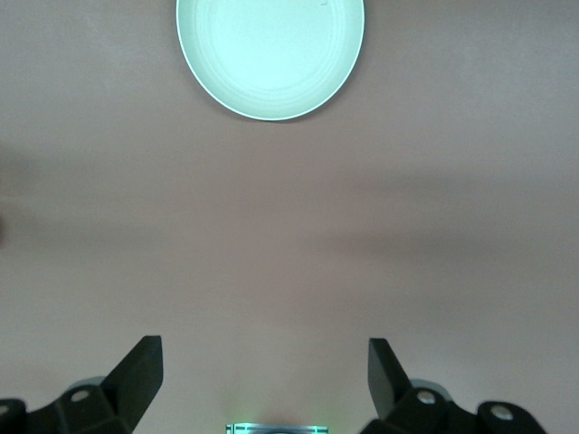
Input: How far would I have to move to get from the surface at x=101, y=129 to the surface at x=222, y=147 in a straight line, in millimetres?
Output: 167
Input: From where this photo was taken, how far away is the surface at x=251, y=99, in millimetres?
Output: 458
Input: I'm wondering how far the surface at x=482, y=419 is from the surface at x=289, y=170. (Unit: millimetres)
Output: 427
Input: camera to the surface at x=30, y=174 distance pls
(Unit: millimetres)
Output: 498
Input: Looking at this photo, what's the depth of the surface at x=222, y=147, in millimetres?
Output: 488
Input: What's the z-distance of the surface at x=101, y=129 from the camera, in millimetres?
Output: 479
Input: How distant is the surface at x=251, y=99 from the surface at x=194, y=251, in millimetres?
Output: 242
